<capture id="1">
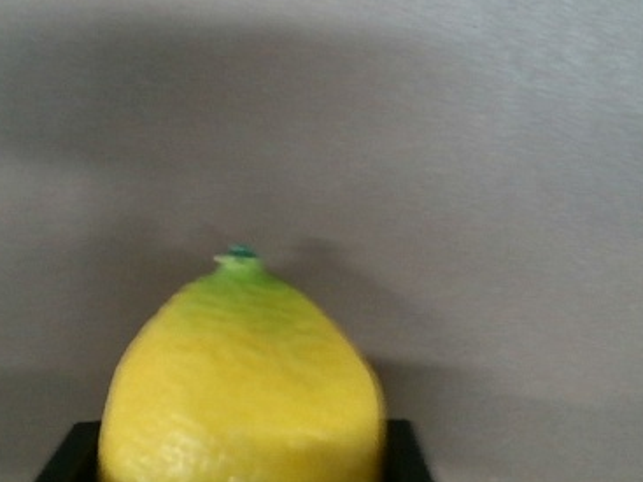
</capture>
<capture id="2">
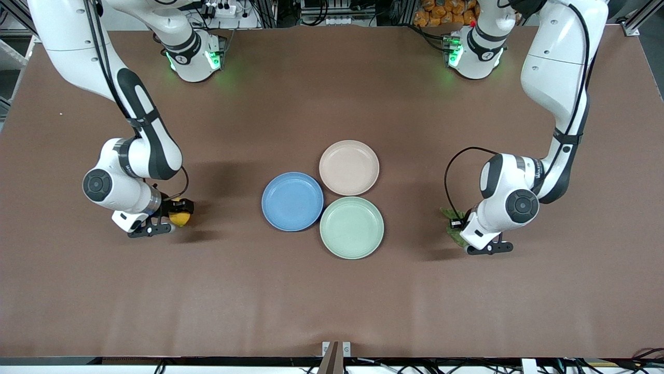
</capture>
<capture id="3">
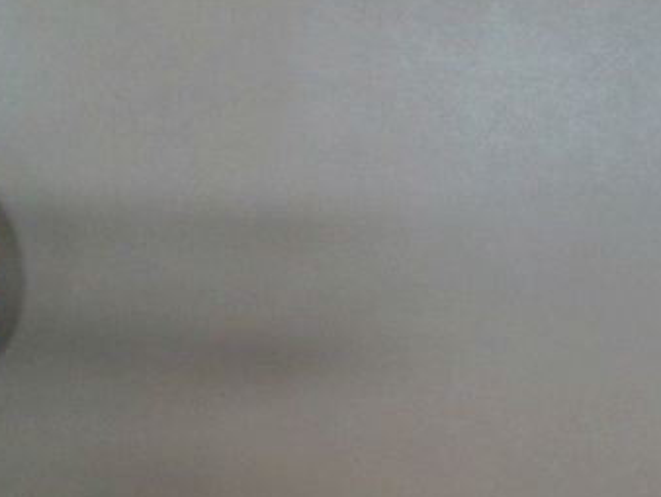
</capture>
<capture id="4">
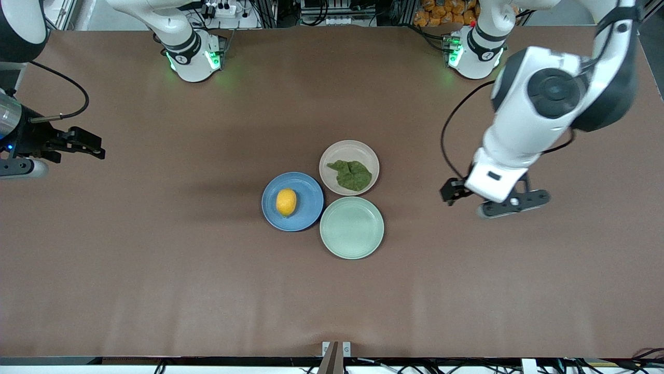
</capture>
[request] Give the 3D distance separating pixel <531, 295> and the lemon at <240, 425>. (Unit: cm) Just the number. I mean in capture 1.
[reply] 8
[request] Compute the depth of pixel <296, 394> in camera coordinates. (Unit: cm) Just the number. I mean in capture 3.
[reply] 58
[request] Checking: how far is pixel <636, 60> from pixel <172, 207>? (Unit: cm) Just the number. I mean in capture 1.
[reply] 11
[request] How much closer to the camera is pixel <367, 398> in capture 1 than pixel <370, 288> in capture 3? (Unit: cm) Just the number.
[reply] 42
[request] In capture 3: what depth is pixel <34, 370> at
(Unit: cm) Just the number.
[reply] 60
